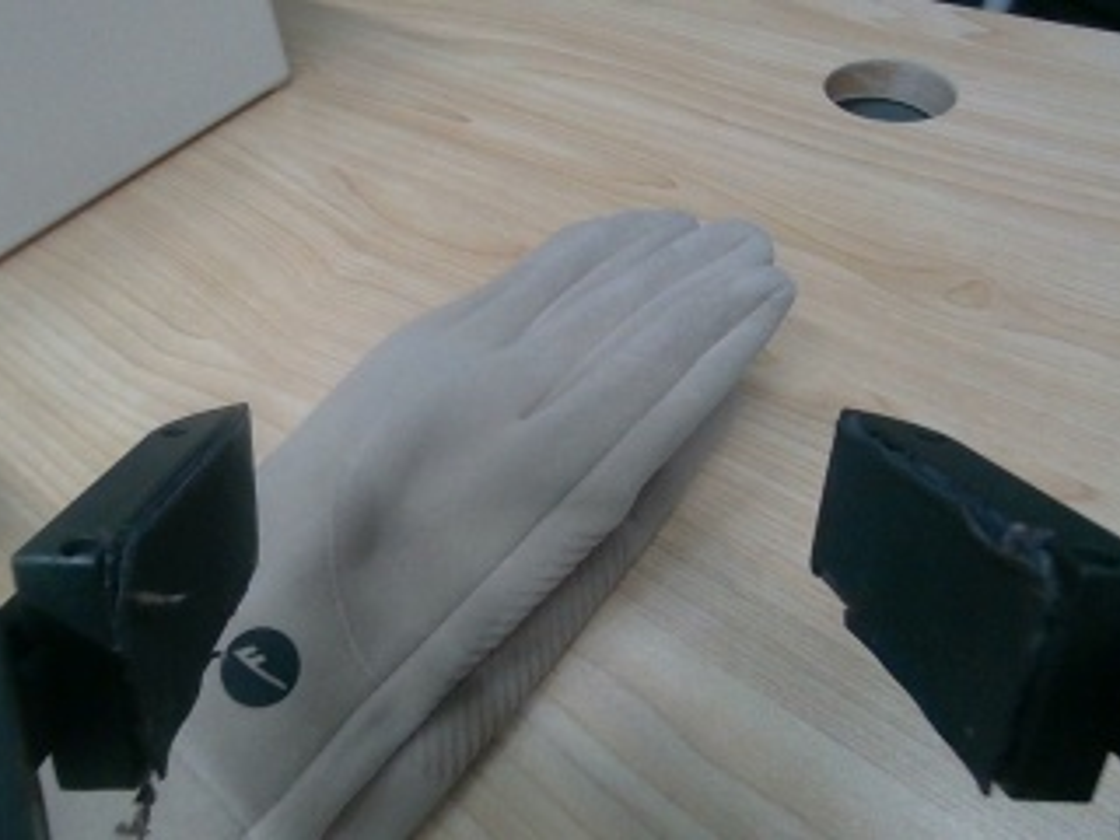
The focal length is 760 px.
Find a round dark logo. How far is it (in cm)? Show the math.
Location: (257, 663)
Edges: (222, 666), (299, 666)
Size in the image = 299 - 222 = 77 px
Real size ~ 1.4 cm
Depth = focal length * real size / size in the image = 760 * 1.4 / 77 = 13.8 cm
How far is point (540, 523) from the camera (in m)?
0.166
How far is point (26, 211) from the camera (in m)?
0.295
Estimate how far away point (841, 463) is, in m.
0.092
